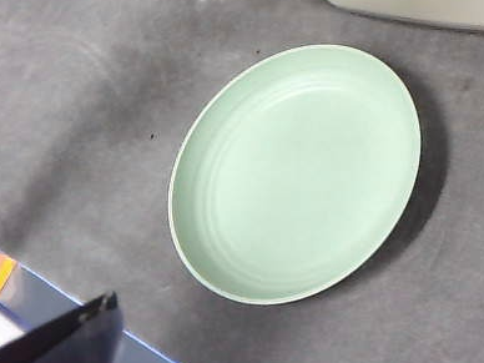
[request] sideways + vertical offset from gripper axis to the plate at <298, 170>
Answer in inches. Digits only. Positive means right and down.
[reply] -0.6, 2.2
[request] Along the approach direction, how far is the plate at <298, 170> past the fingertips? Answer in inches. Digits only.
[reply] 10.8
